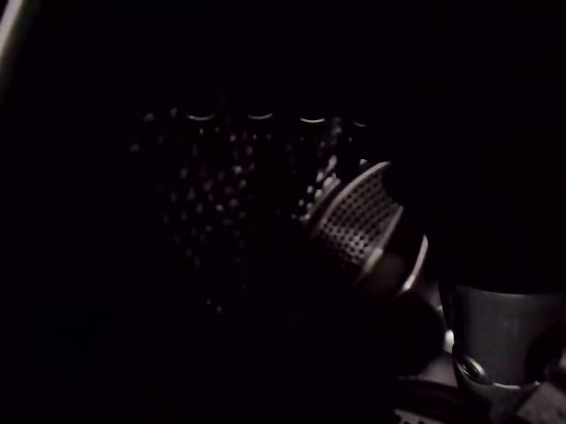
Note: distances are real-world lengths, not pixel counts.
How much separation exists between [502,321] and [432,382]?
3.7 centimetres

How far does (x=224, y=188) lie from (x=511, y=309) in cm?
7.8

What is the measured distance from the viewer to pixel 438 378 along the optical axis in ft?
0.289

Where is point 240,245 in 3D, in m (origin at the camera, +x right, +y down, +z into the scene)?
(-0.015, 0.008, 0.082)

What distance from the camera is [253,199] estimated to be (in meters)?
0.082

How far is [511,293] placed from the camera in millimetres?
61

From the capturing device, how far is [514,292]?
0.061 meters

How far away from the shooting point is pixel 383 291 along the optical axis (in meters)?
0.111

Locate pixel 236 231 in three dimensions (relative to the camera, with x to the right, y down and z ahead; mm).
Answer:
(-16, 4, 81)

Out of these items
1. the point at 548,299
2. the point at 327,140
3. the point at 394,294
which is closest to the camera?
the point at 548,299

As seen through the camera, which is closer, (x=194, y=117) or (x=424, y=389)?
(x=194, y=117)

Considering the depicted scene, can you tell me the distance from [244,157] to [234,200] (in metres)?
0.012

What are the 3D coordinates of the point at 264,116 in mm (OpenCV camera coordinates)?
(-7, -27, 70)

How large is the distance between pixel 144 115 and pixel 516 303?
9.3 centimetres

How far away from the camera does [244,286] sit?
84mm

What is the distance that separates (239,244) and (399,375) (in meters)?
0.070

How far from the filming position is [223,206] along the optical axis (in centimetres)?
7.6

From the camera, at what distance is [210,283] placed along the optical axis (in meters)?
0.077

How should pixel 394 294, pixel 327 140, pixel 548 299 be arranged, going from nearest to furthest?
pixel 548 299
pixel 327 140
pixel 394 294

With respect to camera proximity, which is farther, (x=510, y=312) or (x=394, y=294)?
(x=394, y=294)

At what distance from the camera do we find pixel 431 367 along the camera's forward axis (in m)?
0.092

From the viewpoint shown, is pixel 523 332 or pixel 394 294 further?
pixel 394 294
